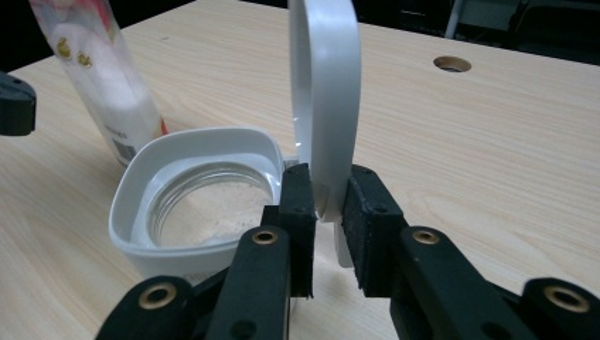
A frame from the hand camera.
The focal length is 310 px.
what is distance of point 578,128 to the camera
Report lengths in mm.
around 315mm
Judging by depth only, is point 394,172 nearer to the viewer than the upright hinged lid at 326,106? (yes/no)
no
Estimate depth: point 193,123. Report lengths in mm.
around 344mm
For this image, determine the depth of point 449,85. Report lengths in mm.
around 382mm
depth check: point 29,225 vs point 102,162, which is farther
point 102,162
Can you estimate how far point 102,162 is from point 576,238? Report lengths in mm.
around 413mm
